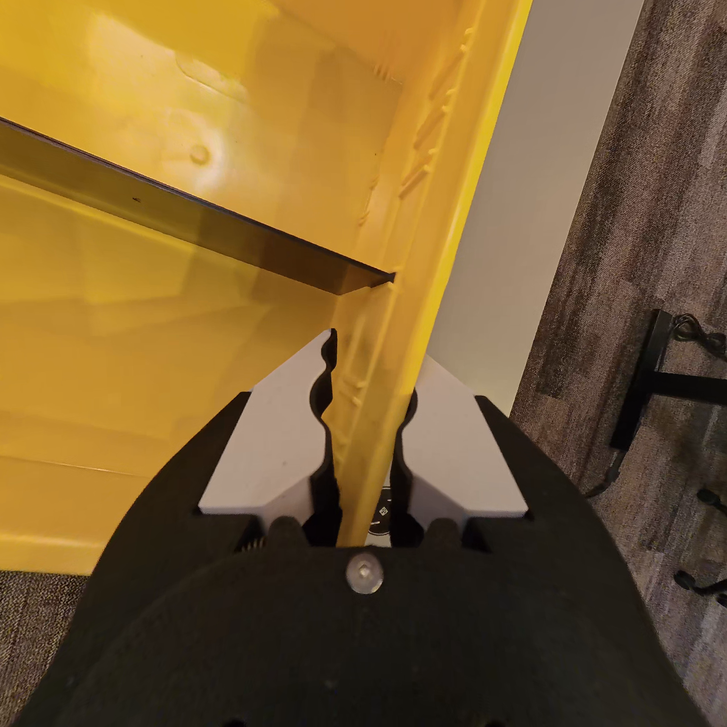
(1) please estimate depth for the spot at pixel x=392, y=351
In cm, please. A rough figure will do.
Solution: The camera is 10 cm from the spot at pixel x=392, y=351.
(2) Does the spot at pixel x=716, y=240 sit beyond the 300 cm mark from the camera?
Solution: no
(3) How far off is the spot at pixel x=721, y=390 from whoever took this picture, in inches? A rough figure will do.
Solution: 37 in from the camera.
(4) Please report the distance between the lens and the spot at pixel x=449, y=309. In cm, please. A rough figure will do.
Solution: Somewhere near 21 cm.
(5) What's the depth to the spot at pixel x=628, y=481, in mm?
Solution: Somewhere near 1256 mm.
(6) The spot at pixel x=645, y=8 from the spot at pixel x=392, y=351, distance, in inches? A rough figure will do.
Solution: Roughly 71 in in a straight line.
